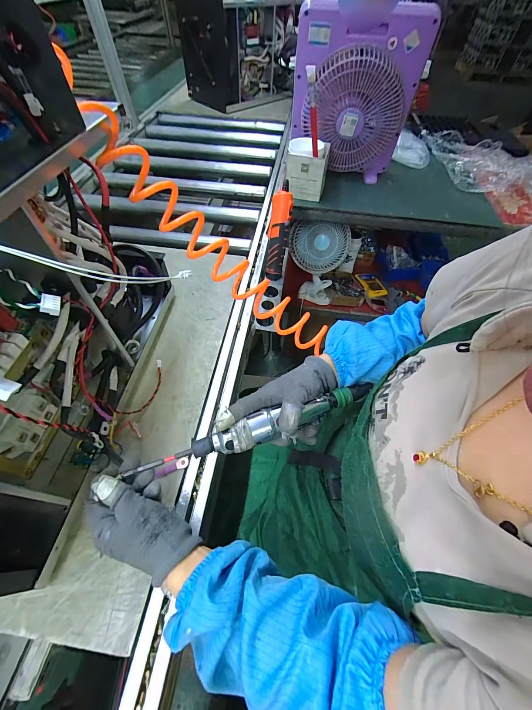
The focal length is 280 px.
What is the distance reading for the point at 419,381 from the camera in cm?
25.5

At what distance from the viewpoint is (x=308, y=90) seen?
0.681 meters

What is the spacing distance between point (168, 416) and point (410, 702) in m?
0.403

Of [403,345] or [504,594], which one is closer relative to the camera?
[504,594]

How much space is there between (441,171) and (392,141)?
0.869ft

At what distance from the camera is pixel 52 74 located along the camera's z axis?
10.82 inches

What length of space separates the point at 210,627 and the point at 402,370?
11.08 inches

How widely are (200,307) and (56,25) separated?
7.685 ft

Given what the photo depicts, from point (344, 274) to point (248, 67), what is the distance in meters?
0.954

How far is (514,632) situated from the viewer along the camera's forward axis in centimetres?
14.0

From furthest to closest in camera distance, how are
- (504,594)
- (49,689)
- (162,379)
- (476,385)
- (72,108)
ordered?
1. (49,689)
2. (162,379)
3. (72,108)
4. (476,385)
5. (504,594)

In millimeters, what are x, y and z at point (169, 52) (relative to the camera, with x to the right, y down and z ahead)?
(-663, -2072, 1862)

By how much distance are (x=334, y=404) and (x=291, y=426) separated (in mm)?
89

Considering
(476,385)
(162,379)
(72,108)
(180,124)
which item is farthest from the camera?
(180,124)

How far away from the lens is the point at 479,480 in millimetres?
179

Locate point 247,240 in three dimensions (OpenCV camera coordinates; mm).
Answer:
(-52, -313, 753)

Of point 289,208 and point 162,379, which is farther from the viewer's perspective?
point 289,208

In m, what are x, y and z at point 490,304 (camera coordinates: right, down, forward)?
(0.181, -0.041, 0.221)

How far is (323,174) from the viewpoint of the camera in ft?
2.404

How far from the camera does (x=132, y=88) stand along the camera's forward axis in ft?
4.831

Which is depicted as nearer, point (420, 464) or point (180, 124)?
point (420, 464)

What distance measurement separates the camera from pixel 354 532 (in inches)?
12.15

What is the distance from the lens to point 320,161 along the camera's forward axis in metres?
0.709
